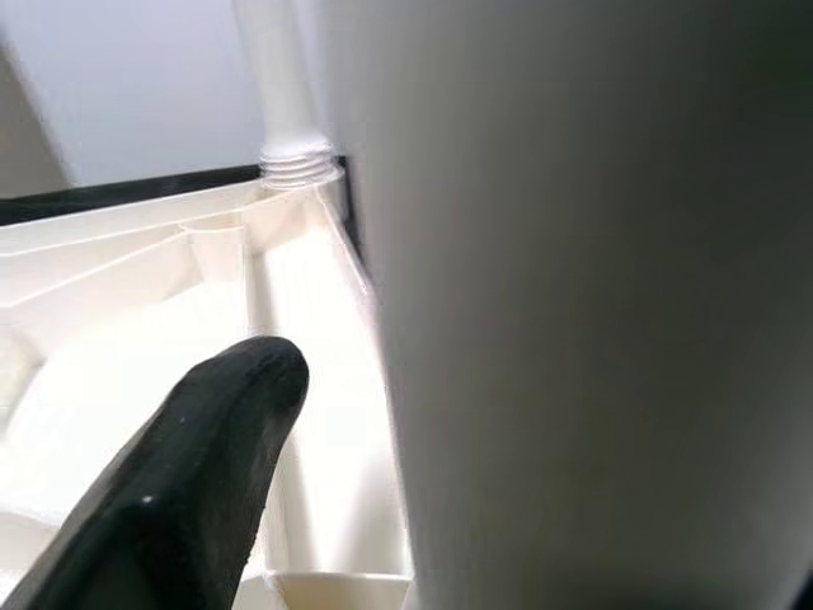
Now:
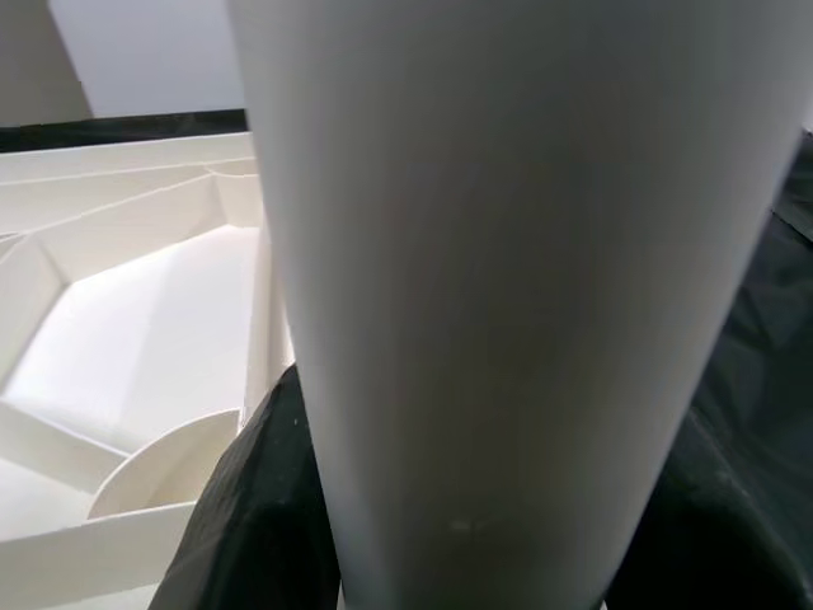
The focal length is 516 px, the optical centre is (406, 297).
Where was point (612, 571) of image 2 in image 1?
out of view
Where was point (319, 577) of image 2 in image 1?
out of view
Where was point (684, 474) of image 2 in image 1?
out of view
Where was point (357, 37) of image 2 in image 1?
out of view
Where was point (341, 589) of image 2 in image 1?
out of view
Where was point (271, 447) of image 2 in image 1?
on the gripper
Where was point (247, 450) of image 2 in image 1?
on the gripper
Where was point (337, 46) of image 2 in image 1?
out of view
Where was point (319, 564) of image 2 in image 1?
out of view
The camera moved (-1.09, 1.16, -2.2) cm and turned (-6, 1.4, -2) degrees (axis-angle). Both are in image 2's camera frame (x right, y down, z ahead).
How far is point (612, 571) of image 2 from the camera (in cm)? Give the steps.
In image 1: out of view, so can't triangulate
Estimated depth ≈ 6.0 cm
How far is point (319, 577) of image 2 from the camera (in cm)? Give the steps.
In image 1: out of view, so can't triangulate
Estimated depth ≈ 6.1 cm
